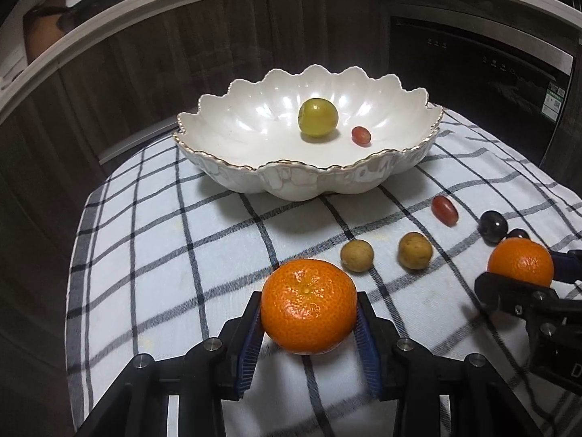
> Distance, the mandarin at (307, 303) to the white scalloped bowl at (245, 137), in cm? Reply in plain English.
The direct distance between the mandarin at (307, 303) and the white scalloped bowl at (245, 137) works out to 26.1 cm.
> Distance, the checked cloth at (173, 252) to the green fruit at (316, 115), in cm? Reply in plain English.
The direct distance between the checked cloth at (173, 252) and the green fruit at (316, 115) works out to 19.8 cm.
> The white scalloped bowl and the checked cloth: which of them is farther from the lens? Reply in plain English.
Checking the white scalloped bowl against the checked cloth, the farther from the camera turns out to be the white scalloped bowl.
